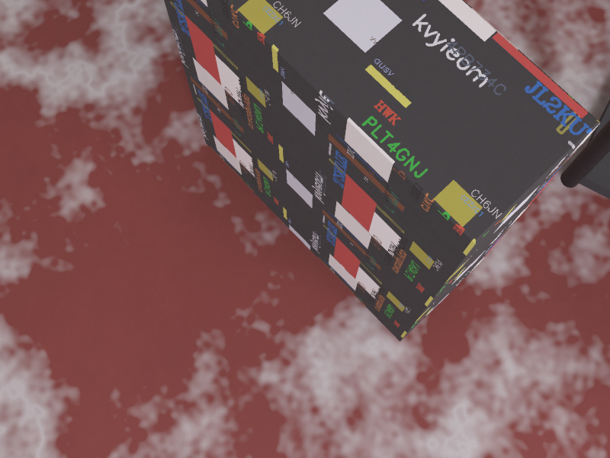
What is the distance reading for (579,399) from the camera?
1.525ft

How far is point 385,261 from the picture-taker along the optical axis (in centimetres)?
37.1

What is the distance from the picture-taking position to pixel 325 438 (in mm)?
459

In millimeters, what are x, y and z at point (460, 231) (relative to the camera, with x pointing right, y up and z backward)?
(49, -1, -270)

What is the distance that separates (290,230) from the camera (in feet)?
1.607

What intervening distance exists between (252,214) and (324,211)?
10.7 centimetres

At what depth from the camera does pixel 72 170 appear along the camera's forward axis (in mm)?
499

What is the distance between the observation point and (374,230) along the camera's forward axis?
350mm

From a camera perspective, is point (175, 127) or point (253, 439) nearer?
point (253, 439)

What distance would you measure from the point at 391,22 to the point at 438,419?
24.9cm

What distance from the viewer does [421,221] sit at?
293 millimetres

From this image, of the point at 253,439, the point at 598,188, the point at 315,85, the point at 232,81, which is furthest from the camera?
the point at 598,188

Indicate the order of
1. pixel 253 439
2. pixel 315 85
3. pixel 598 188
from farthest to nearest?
pixel 598 188 > pixel 253 439 > pixel 315 85

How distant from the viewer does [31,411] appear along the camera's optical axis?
0.462 metres

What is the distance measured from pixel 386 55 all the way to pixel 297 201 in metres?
0.147

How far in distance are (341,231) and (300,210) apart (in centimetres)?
4.3

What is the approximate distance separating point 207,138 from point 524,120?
0.246m

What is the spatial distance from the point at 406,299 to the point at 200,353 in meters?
0.136

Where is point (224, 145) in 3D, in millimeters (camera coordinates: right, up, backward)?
(-44, 45, -464)

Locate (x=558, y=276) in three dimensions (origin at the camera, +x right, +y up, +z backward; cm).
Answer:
(14.3, -2.7, -48.3)

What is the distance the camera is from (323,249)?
0.455 meters

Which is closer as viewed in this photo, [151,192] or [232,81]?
[232,81]
